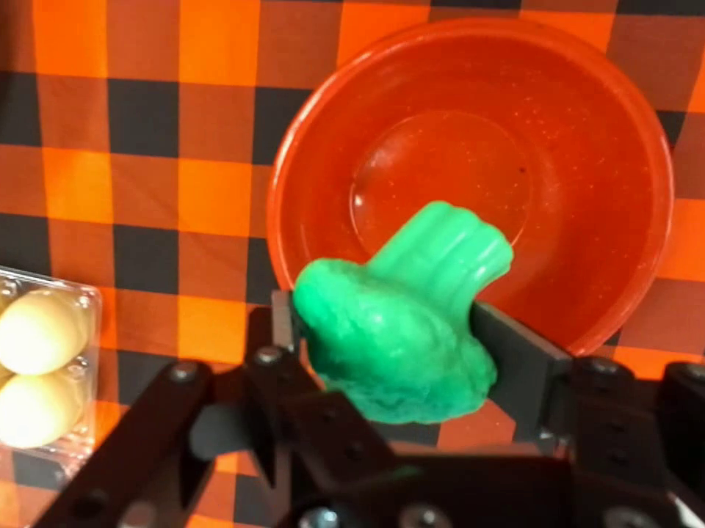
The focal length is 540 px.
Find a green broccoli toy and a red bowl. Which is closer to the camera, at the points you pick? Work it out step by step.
Green broccoli toy: at (394, 345), depth ≈ 13.1 cm
Red bowl: at (593, 161), depth ≈ 23.5 cm
Comparison: 13.1 < 23.5
Closer: green broccoli toy
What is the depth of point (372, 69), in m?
0.22
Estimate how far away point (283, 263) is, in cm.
24.5
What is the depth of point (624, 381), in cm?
11.9
